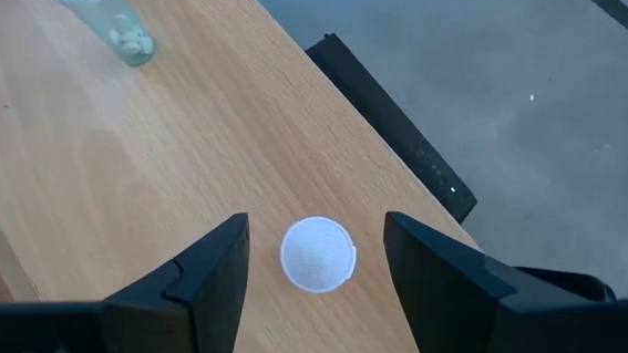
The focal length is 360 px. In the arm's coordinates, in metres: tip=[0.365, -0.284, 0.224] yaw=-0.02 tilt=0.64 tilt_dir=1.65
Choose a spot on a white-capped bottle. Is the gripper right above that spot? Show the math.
White-capped bottle: pixel (317, 257)
Spot straight below the gripper: (322, 232)
Offset right in the picture ≈ -0.002 m
Offset up in the picture ≈ -0.008 m
Picture right, in the arm's axes = (cos(yaw), sin(yaw)) = (cos(-0.02), sin(-0.02)) = (1.000, -0.020)
Picture up, in the arm's axes = (-sin(yaw), cos(yaw)) = (0.020, 1.000)
Move = offset right · picture right + offset up · picture up = -0.002 · (1.000, -0.020) + (-0.008) · (0.020, 1.000) = (-0.002, -0.008) m
New position = tip + move = (0.365, -0.284) + (-0.002, -0.008) = (0.363, -0.292) m
Distance to move = √((-0.002)² + (-0.008)²) = 0.008 m
Lined up (within 0.02 m)? 0.008 < 0.02, so yes
